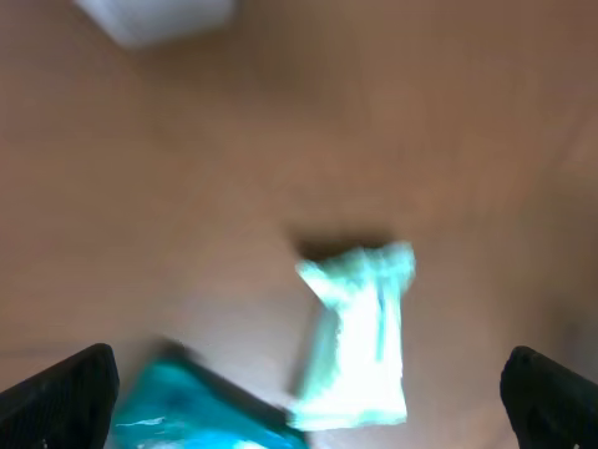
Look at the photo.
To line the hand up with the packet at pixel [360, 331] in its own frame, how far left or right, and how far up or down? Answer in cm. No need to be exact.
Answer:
Go 4 centimetres right and 11 centimetres down.
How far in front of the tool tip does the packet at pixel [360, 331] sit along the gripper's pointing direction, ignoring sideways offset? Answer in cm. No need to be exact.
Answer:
About 14 centimetres along the axis.
